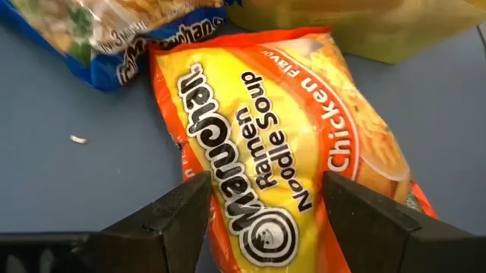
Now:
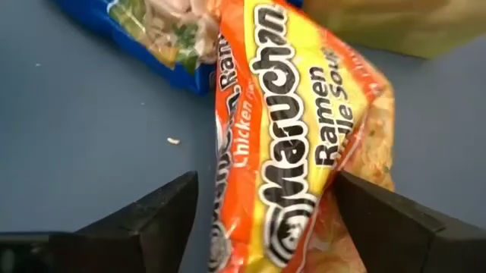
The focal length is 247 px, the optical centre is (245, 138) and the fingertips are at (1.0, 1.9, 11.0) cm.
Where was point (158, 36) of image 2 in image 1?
[53, 23]
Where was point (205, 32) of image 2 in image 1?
[102, 17]
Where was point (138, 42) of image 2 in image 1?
[33, 27]
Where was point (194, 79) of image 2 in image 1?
[89, 72]
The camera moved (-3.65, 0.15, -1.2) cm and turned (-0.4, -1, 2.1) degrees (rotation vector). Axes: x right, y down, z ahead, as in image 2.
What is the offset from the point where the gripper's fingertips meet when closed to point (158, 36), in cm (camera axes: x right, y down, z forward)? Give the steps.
In image 1: (53, 23)
Lens distortion: small
Without the rotation = (53, 23) rotated by (0.4, 1, -2.1) degrees = (55, 29)
Parallax in x = 55 - 158 = -103 px
Pixels from centre = 55 - 245 = -190 px
Depth = (focal length × move right - pixels from centre × move ahead) / parallax = (247 × (-3.65) - (-190) × (-1.2)) / (-103) = (-901.55 - 228) / (-103) = -1129.55 / (-103) = 11.0 cm
Right of the camera = (x - centre x) × depth / focal length = (158 - 245) × 11.0 / 247 = -3.9 cm
Down from the camera = (y - centre y) × depth / focal length = (36 - 138) × 11.0 / 247 = -4.5 cm
Offset = (right, down, depth) - fingertips = (-3.9, -4.5, 11.0) - (1.0, 1.9, 11.0) = (-4.9, -6.4, 0.0) cm
Would the fingertips close on that exact spot? no
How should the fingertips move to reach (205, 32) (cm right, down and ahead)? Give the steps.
In image 1: (102, 17)
Lens distortion: small
Without the rotation = (102, 17) rotated by (0.4, 1, -2.1) degrees = (103, 21)
Parallax in x = 103 - 205 = -102 px
Pixels from centre = 103 - 245 = -142 px
Depth = (focal length × move right - pixels from centre × move ahead) / parallax = (247 × (-3.65) - (-142) × (-1.2)) / (-102) = (-901.55 - 170.4) / (-102) = -1071.95 / (-102) = 10.5 cm
Right of the camera = (x - centre x) × depth / focal length = (205 - 245) × 10.5 / 247 = -1.7 cm
Down from the camera = (y - centre y) × depth / focal length = (32 - 138) × 10.5 / 247 = -4.5 cm
Offset = (right, down, depth) - fingertips = (-1.7, -4.5, 10.5) - (1.0, 1.9, 11.0) = (-2.7, -6.4, -0.5) cm
Would the fingertips close on that exact spot? no
